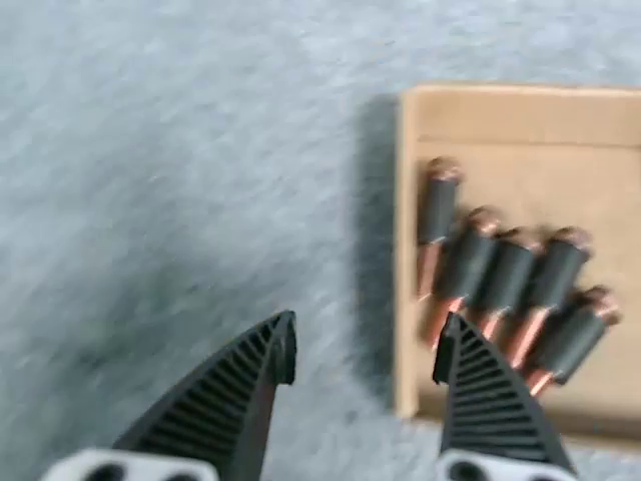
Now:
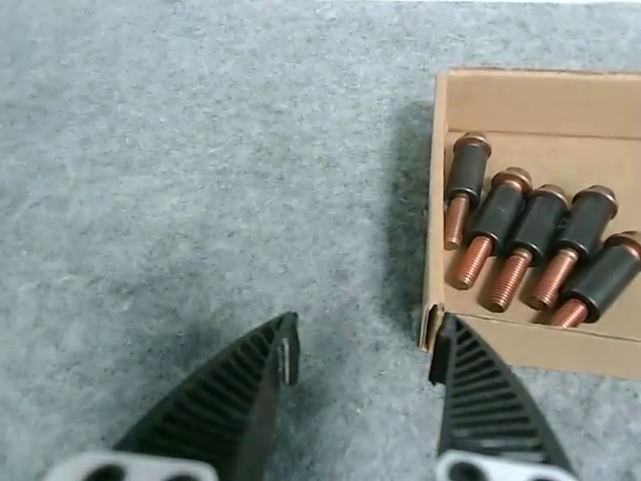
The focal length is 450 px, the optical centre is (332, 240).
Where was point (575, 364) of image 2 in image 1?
hidden
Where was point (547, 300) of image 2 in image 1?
[515, 366]
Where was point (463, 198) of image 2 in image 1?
[433, 248]
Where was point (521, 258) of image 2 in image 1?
[490, 318]
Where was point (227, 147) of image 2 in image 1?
[172, 169]
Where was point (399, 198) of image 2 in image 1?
[368, 233]
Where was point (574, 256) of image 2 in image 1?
[543, 315]
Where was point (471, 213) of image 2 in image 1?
[442, 260]
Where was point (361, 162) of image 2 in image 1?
[324, 185]
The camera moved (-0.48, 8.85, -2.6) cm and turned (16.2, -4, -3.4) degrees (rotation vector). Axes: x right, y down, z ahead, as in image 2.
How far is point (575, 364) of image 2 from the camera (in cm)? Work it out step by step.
In image 1: hidden, so can't triangulate
Estimated depth ≈ 18.0 cm
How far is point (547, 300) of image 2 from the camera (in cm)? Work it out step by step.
In image 1: (515, 366)
Lens distortion: small
Without the rotation = (515, 366) rotated by (-16.2, 4, 3.4) degrees = (569, 541)
Shift in y = 541 - 300 = 241 px
Pixels from centre = 541 - 240 = 301 px
Depth = (focal length · move down - pixels from centre · move ahead) / shift = (450 · 8.85 - 301 · (-2.6)) / 241 = (3982.5 - (-782.6)) / 241 = 4765.1 / 241 = 19.8 cm
